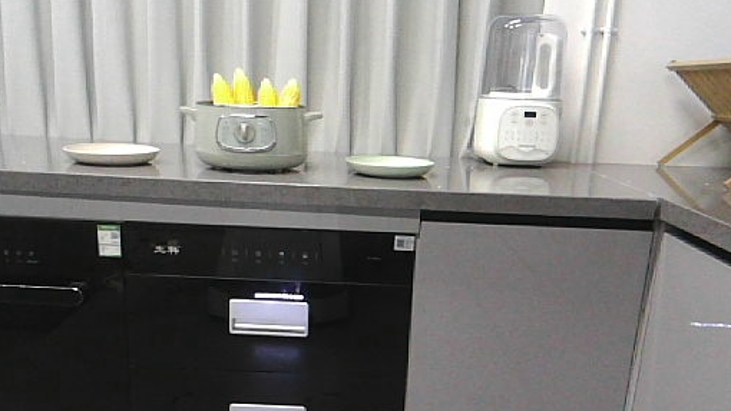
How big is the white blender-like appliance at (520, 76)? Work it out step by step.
Actual size ≈ 36.7 cm
Endpoints: (513, 164), (526, 15)
Apparent size = √((526 − 513)² + (164 − 15)²) = 150 px
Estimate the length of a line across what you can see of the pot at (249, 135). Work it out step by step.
Actual size ≈ 12.6 cm
Endpoints: (247, 168), (251, 105)
Apparent size = √((251 − 247)² + (168 − 105)²) = 63 px
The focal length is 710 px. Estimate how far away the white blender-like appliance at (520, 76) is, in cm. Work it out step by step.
Depth = focal length × actual size / apparent size = 710 × 36.7 / 150 = 173.7 cm
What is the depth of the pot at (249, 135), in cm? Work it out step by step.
Depth = focal length × actual size / apparent size = 710 × 12.6 / 63 = 142.0 cm
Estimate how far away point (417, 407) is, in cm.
153.2
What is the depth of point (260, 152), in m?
1.458
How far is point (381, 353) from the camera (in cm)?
149.8
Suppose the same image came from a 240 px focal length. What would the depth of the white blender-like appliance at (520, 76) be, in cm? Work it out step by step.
Depth = focal length × actual size / apparent size = 240 × 36.7 / 150 = 58.7 cm
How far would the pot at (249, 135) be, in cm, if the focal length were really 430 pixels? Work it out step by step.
Depth = focal length × actual size / apparent size = 430 × 12.6 / 63 = 86.0 cm
